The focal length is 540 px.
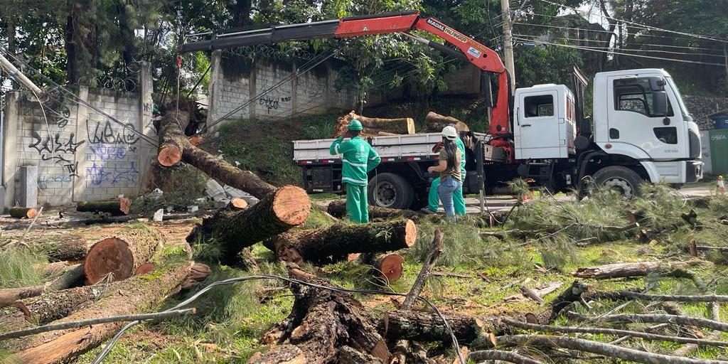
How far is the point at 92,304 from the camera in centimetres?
335

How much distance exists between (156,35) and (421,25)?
373 inches

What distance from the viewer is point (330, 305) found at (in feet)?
9.81

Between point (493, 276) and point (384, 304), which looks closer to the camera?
point (384, 304)

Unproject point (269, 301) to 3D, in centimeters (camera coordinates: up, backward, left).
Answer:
(-92, -416, 73)

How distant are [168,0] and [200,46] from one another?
441 centimetres

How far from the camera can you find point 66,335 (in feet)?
8.84

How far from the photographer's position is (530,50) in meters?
19.2

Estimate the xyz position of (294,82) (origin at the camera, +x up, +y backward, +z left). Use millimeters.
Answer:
(3389, -18453, 2368)

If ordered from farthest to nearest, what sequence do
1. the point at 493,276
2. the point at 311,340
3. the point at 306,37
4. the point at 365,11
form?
1. the point at 365,11
2. the point at 306,37
3. the point at 493,276
4. the point at 311,340

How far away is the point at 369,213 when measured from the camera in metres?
7.57

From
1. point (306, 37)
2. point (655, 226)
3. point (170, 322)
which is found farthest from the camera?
point (306, 37)

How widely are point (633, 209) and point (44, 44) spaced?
1643 centimetres

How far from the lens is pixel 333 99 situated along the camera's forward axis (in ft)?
64.3

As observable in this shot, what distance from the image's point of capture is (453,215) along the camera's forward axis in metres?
7.38

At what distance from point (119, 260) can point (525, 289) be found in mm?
3221

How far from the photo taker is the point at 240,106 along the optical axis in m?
16.8

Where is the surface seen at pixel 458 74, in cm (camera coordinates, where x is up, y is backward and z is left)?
(396, -1986, -349)

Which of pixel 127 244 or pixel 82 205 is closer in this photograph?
pixel 127 244

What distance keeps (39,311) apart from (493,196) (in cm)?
926

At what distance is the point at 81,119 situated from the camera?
13.1m

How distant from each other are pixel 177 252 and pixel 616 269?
12.5ft

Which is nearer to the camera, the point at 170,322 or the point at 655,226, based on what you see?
the point at 170,322
